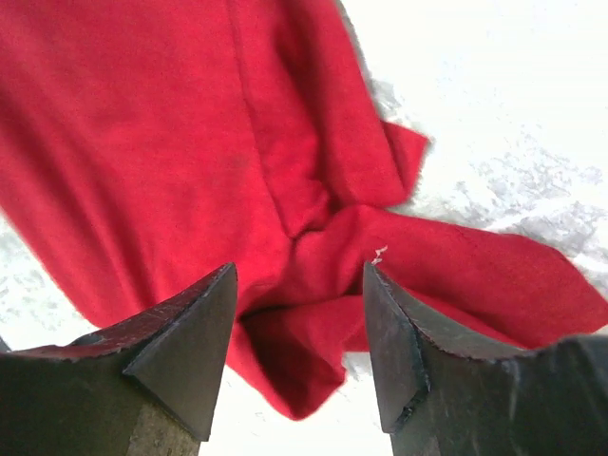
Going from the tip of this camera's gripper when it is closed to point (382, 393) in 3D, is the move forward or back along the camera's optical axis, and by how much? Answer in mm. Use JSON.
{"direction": "back", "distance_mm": 45}

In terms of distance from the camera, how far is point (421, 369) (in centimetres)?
6.7

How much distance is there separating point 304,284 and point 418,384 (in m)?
0.157

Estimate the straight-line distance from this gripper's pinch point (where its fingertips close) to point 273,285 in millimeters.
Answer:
83

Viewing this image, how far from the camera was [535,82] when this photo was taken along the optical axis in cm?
18.1

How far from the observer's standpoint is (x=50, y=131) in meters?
0.260

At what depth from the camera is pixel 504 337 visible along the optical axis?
21.3cm

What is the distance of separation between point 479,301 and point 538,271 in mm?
34

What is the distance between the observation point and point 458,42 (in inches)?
7.32

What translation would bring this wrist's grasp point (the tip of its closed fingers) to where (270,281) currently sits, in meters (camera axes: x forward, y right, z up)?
(0.079, -0.020, -0.015)

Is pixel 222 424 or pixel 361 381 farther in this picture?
pixel 222 424

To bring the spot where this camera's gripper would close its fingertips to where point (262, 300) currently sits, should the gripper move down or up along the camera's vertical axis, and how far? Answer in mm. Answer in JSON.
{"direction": "down", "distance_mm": 28}

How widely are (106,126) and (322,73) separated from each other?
15.0 centimetres

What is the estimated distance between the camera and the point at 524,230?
0.200 meters

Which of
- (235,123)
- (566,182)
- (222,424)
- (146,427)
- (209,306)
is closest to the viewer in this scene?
(146,427)

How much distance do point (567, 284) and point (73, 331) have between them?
0.381 meters

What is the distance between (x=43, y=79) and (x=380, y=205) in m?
0.242

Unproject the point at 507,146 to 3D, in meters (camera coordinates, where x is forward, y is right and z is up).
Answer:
(0.192, 0.101, 0.041)

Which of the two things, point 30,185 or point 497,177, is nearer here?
point 497,177

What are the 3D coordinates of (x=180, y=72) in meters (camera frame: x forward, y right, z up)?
(0.220, -0.078, 0.091)

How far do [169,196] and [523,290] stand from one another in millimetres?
221

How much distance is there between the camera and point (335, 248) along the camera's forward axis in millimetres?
214

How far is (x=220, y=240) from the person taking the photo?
0.794 ft

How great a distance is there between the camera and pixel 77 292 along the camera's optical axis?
0.287 meters

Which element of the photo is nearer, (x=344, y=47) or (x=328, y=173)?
(x=344, y=47)

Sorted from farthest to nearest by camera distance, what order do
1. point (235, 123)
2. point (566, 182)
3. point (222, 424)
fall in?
point (222, 424)
point (235, 123)
point (566, 182)

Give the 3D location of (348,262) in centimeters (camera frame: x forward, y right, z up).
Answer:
(21.3, 2.1, -2.1)
